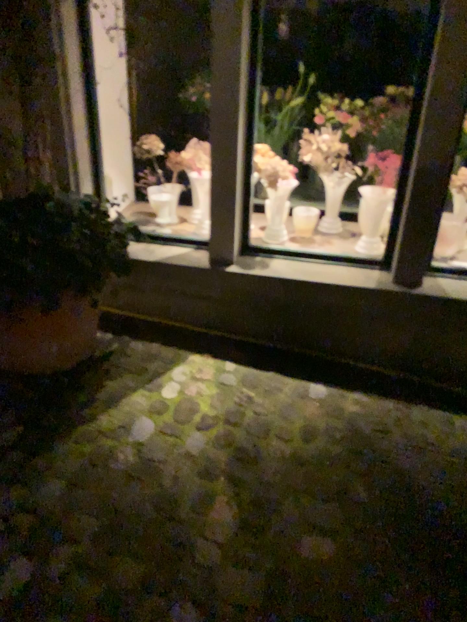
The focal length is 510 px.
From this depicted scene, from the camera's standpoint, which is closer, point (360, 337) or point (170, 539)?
point (170, 539)

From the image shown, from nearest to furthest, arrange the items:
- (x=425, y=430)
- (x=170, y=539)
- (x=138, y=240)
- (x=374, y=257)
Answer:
(x=170, y=539) → (x=425, y=430) → (x=138, y=240) → (x=374, y=257)

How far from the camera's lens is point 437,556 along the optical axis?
152 centimetres

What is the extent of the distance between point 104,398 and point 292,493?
0.80m

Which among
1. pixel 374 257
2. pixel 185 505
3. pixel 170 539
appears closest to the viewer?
pixel 170 539

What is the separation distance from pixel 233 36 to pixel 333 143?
830 mm

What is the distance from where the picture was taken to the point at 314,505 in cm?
163

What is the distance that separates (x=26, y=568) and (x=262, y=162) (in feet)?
5.86

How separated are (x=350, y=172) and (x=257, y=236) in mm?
663

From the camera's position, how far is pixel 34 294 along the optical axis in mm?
1817

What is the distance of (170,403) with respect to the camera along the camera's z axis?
6.55ft

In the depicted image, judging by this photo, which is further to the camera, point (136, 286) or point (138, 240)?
point (136, 286)

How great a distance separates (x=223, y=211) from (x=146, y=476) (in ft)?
3.82

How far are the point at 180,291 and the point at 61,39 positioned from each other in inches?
45.8

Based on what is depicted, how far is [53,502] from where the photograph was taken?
154 centimetres

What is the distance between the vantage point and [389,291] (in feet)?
7.09

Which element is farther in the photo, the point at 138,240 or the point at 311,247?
the point at 311,247

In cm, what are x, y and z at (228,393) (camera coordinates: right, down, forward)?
(-2, 37, 209)

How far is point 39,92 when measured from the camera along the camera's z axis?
2184 millimetres

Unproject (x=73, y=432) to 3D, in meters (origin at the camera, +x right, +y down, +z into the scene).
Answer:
(-0.57, 0.46, 1.82)

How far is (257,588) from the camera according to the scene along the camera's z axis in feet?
4.48

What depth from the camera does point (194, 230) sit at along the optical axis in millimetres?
2910

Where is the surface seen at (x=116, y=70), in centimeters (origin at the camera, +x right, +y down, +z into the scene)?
(-50, -102, 221)
